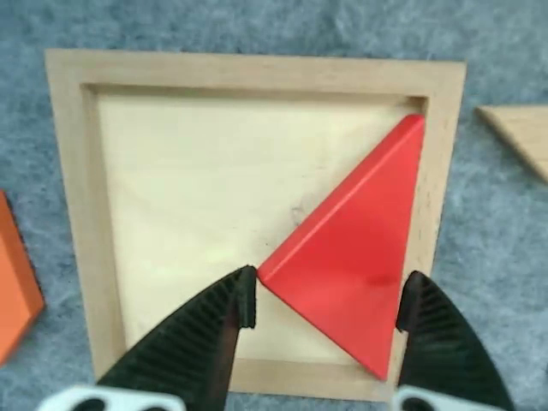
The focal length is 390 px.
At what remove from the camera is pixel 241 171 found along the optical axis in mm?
124

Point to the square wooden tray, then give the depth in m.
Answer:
(257, 73), 0.110 m

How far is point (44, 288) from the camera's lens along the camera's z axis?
0.15 meters

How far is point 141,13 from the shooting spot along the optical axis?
4.57 inches

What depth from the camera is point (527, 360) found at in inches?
5.48

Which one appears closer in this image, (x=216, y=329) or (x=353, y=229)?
(x=216, y=329)

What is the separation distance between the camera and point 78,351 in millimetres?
160

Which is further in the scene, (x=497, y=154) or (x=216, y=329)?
(x=497, y=154)

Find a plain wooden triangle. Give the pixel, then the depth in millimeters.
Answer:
(522, 138), 112 millimeters

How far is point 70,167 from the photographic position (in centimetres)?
12.5

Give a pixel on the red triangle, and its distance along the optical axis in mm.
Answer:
[352,265], 122 mm

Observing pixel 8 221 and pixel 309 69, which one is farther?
pixel 8 221

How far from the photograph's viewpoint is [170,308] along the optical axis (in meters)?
0.14

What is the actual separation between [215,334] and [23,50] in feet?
0.36

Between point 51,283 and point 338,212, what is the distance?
0.12 meters

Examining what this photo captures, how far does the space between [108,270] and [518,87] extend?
14.5 centimetres

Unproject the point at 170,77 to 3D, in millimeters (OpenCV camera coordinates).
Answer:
(-33, -37, 113)

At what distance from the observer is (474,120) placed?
0.12m

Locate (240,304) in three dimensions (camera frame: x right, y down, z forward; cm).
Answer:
(-1.2, 2.6, 10.2)
